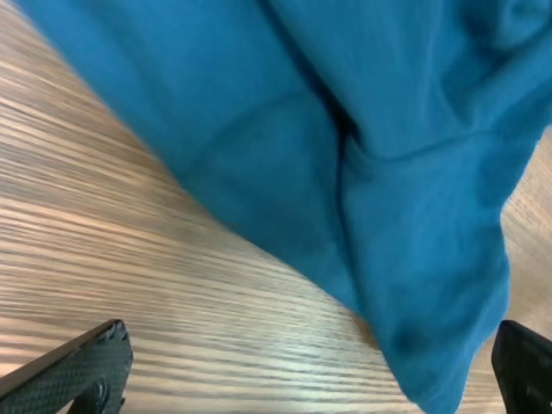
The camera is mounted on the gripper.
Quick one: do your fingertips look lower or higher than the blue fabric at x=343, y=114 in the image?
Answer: lower
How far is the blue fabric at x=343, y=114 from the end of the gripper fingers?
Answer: 9.3 cm
